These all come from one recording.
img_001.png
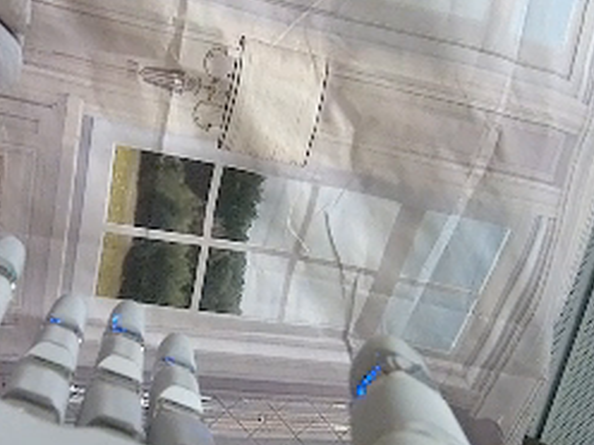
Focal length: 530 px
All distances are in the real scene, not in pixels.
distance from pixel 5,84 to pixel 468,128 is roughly 51.6 cm
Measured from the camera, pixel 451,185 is 72.0 cm away.
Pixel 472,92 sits 69.8 cm from the camera.
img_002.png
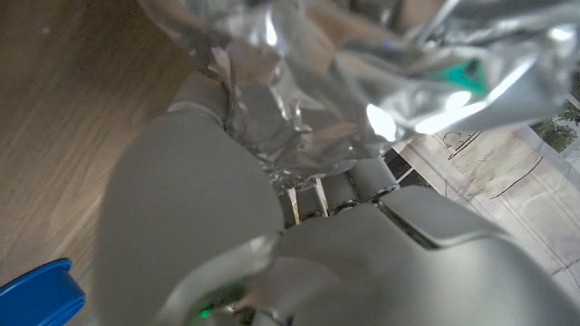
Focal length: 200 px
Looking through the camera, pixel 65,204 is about 15.4 cm away.
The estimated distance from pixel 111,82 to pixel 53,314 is 22.1 cm.
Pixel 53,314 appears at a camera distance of 18.7 cm.
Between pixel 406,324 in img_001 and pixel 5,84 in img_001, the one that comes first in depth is pixel 5,84 in img_001.
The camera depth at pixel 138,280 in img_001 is 60.0 cm.
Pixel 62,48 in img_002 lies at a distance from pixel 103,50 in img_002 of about 1.5 cm.
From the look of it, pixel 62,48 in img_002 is 8.2 cm from the camera.
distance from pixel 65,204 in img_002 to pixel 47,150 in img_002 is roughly 6.6 cm
